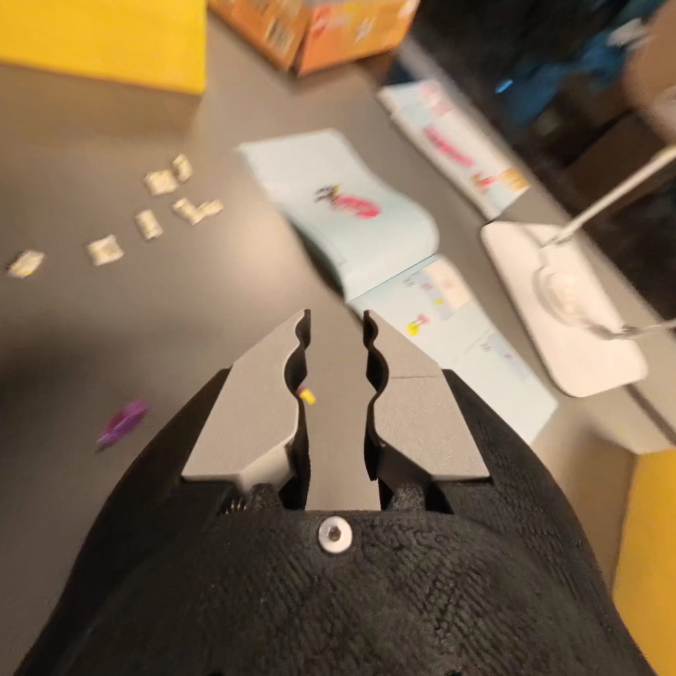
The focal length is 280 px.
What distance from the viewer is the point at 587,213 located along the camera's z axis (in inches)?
12.65

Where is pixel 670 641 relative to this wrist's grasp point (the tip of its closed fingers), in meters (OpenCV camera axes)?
(0.203, 0.199, 0.020)

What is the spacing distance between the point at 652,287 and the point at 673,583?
2567 millimetres

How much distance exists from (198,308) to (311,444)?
0.418 ft

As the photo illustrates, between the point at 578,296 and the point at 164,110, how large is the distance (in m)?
0.491

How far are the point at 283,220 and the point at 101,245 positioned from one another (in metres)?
0.138

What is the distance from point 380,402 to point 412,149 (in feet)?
1.321

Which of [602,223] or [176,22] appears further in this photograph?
[602,223]

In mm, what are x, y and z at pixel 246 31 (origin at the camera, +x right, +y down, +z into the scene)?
(-108, -362, 335)

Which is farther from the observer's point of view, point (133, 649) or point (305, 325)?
point (305, 325)

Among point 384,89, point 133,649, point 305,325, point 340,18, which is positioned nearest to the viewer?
point 133,649

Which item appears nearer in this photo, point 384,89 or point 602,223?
point 384,89

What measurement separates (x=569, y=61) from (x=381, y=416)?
192.72 inches

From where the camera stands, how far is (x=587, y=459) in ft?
0.871

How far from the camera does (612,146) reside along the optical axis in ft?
6.222

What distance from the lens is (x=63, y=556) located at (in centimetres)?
13.8

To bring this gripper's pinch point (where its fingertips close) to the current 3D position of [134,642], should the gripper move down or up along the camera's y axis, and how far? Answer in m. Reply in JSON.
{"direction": "down", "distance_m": 0.056}

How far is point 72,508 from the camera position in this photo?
14.5cm

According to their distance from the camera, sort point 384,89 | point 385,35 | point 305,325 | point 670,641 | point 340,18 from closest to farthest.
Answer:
point 305,325, point 670,641, point 340,18, point 384,89, point 385,35

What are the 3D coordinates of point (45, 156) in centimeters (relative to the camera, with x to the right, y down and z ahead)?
(-22.0, -13.7, 21.3)

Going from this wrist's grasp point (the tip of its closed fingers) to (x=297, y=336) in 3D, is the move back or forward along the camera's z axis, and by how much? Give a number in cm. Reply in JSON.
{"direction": "back", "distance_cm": 3.9}

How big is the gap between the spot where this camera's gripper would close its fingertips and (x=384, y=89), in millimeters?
420

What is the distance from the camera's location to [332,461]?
19.4 centimetres

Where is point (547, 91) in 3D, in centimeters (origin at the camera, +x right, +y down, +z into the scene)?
(200.6, -235.7, 271.4)

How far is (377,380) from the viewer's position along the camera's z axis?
10.4 centimetres

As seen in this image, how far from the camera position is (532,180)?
449 mm

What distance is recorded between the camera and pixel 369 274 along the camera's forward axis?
0.836 feet
